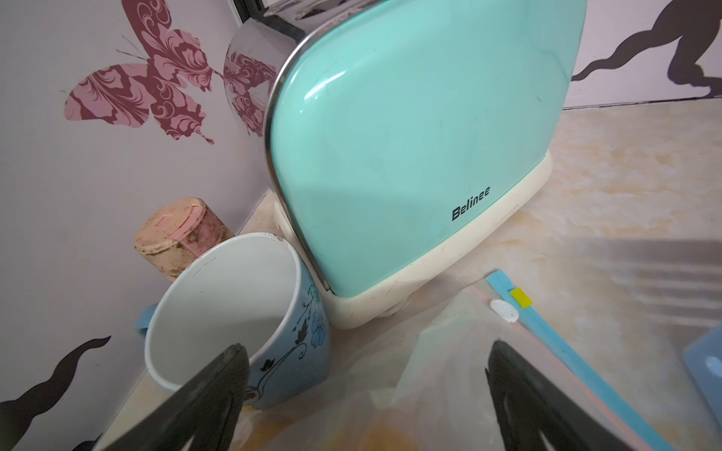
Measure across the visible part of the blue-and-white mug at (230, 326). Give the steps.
Actual size ~ 8.6 cm
Edges: (197, 259), (271, 406)
Size in pixels = sqrt((271 - 197)**2 + (406 - 259)**2) = 165 px
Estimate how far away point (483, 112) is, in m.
0.153
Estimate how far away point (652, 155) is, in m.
0.277
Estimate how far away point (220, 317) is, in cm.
15.0
